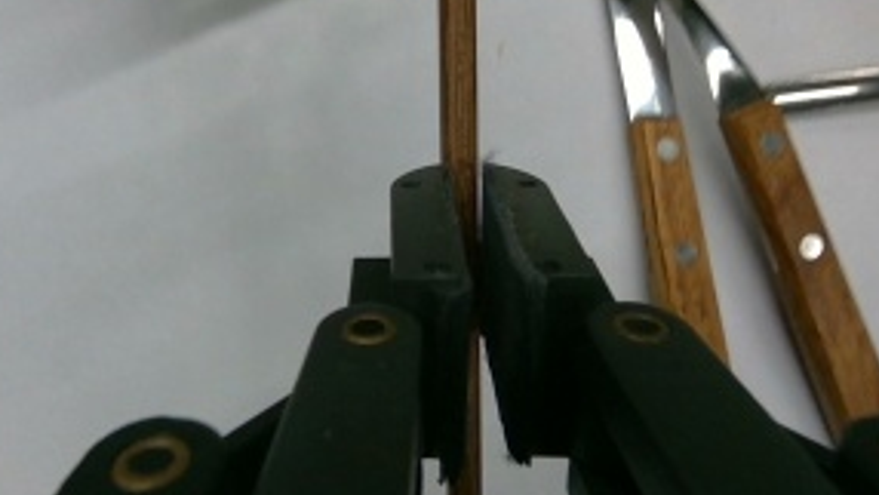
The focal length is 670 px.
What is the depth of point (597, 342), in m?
0.066
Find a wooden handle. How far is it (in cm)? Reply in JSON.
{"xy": [828, 324], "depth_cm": 16.1}
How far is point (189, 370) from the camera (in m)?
0.166
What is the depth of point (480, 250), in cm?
9.3
